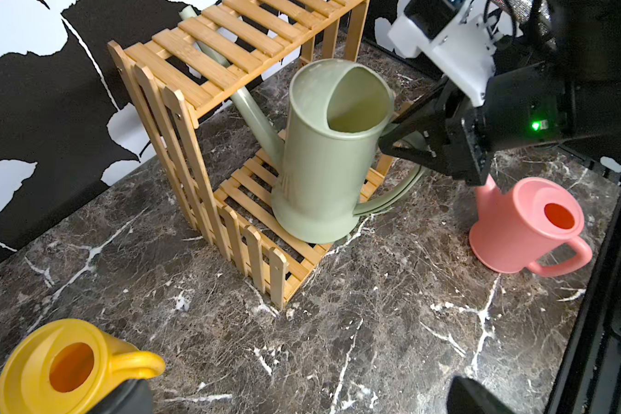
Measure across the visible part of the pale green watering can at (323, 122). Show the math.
Real size ≈ 20.6 cm
Edges: (303, 67), (359, 217)
Size in pixels = √((359 − 303)² + (217 − 67)²) = 160 px
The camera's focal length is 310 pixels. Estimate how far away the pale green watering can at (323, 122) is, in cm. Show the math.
Depth = focal length × real size / size in pixels = 310 × 20.6 / 160 = 39.9 cm
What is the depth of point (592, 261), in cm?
52.2
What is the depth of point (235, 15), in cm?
33.6
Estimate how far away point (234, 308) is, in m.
0.452
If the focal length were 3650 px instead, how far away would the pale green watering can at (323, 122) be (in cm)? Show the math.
Depth = focal length × real size / size in pixels = 3650 × 20.6 / 160 = 469.9 cm
